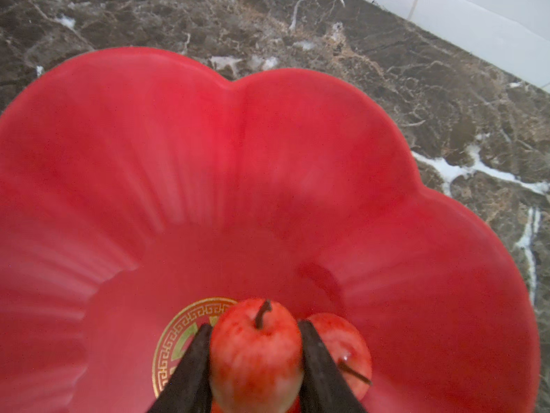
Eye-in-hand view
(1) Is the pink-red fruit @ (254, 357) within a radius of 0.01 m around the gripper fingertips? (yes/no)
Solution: no
